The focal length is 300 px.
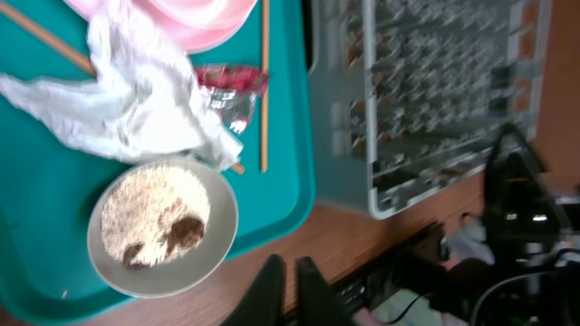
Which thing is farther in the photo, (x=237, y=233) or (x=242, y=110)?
(x=237, y=233)

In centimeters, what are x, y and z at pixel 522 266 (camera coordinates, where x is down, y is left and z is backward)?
(11.8, -26.6, -33.4)

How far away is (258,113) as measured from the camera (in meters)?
0.329

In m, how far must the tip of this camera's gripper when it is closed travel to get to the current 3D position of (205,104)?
0.174

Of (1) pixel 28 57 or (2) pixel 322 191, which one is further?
(2) pixel 322 191

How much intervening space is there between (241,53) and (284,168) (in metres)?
0.139

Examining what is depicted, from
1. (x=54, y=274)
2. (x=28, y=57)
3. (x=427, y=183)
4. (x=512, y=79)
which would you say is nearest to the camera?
(x=28, y=57)

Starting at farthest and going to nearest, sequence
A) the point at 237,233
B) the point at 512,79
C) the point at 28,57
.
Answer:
the point at 512,79
the point at 237,233
the point at 28,57

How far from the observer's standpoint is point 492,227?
312 mm

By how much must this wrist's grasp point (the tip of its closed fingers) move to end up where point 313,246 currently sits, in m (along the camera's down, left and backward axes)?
(0.082, -0.032, -0.315)

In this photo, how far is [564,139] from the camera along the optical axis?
715 millimetres

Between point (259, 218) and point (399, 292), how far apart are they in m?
0.321

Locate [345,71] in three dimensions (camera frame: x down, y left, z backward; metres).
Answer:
(-0.096, -0.057, -0.303)

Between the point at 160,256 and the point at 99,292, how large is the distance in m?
0.061

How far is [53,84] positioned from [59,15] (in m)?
0.052

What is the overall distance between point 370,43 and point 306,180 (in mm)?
174

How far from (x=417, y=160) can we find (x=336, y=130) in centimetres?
21.8

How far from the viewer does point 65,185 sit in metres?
0.235

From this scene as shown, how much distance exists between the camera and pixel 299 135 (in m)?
0.360

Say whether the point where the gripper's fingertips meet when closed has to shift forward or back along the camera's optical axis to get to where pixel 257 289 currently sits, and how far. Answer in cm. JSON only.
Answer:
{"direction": "back", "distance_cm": 2.6}

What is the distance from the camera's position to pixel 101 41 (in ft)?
0.724

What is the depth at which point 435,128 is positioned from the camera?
508 mm

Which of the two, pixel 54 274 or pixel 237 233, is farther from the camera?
pixel 237 233

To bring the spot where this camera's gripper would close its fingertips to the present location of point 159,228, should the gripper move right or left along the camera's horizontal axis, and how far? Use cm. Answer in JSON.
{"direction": "left", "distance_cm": 11.6}

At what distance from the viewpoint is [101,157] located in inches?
9.72

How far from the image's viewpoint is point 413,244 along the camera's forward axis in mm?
534

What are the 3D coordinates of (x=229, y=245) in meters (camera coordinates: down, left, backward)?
(0.077, 0.057, -0.277)
